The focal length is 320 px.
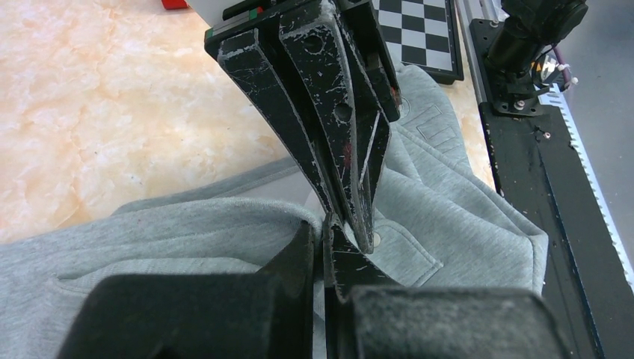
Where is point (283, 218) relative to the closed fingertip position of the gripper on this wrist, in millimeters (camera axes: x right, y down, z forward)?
(-35, 15, 144)

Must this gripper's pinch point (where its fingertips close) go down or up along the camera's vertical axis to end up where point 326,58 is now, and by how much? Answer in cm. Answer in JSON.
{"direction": "up", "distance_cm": 6.7}

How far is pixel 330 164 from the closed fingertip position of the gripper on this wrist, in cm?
2.9

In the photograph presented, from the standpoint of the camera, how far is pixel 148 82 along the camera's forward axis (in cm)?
40.7

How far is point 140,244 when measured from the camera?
0.275 metres

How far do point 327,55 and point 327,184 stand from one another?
0.062 metres

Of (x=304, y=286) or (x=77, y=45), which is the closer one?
(x=304, y=286)

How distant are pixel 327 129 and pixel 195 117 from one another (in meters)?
0.288

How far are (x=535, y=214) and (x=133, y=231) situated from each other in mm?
417

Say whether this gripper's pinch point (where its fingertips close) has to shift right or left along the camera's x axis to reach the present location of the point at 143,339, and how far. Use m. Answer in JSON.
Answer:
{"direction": "left", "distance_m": 0.017}

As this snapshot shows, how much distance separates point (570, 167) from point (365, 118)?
36.1 centimetres

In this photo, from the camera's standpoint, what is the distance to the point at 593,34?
54.7 cm

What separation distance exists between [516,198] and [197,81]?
0.417 metres

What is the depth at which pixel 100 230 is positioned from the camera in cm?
28.3

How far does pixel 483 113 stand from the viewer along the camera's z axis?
0.435 meters

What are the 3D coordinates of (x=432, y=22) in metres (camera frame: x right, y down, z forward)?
(0.169, -0.240, 0.491)

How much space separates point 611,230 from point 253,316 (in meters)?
0.471

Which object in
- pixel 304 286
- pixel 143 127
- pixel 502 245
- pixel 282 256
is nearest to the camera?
pixel 304 286

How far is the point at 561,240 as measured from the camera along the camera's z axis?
13.83 inches

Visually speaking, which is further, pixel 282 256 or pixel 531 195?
pixel 531 195

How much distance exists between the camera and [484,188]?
1.085 feet

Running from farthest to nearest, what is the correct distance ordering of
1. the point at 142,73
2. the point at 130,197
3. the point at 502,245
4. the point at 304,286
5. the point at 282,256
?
the point at 142,73, the point at 130,197, the point at 502,245, the point at 282,256, the point at 304,286

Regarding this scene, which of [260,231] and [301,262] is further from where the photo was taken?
[260,231]

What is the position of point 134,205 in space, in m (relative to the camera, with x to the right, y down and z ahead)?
(-0.175, 0.024, 0.300)

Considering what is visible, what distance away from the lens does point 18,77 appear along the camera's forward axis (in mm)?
390

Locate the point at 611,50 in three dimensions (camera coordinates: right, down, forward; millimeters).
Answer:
(481, -214, 531)

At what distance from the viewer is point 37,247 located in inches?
10.67
